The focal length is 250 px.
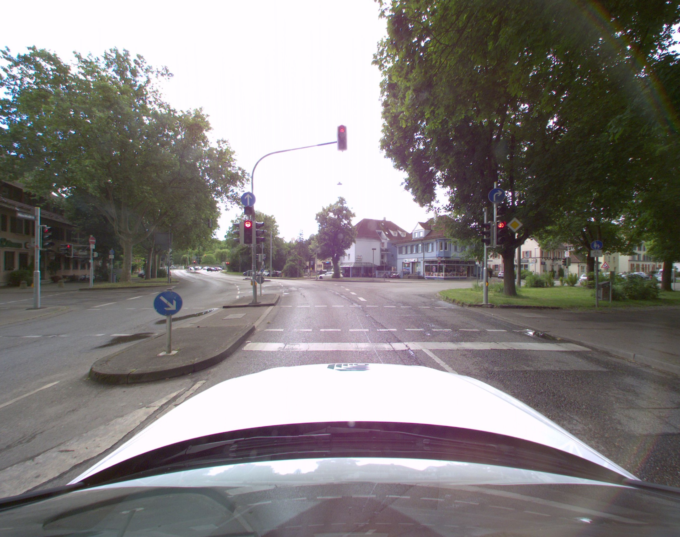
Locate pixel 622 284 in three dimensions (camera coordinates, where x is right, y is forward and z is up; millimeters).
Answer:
(15737, 14411, -958)

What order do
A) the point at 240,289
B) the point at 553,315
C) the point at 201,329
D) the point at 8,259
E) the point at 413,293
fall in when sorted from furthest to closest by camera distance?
the point at 8,259
the point at 240,289
the point at 413,293
the point at 553,315
the point at 201,329

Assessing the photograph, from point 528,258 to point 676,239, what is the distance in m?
38.4

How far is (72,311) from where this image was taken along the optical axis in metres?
9.86

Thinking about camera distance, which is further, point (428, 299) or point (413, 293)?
point (413, 293)

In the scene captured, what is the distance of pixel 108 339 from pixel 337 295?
1003 cm

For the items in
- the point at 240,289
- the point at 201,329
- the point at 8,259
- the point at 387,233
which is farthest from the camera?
the point at 387,233

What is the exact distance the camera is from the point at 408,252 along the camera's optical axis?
5182 centimetres

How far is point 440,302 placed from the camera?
39.9 feet

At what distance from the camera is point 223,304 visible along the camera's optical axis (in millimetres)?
11425

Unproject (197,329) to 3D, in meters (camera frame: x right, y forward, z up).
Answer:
(-3.42, 5.91, -1.45)

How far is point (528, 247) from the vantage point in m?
51.6

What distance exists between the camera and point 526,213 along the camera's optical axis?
1262cm

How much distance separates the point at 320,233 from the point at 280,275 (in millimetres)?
15186

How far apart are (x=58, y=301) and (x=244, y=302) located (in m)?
10.9

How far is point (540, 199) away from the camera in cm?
1015

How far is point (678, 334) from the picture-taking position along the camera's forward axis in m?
6.08

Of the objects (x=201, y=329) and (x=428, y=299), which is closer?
(x=201, y=329)

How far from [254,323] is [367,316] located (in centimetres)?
344

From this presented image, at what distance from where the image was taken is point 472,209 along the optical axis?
46.1 feet

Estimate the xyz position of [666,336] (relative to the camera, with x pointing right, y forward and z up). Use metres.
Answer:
(7.35, 5.81, -1.57)

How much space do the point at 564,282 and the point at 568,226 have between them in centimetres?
905
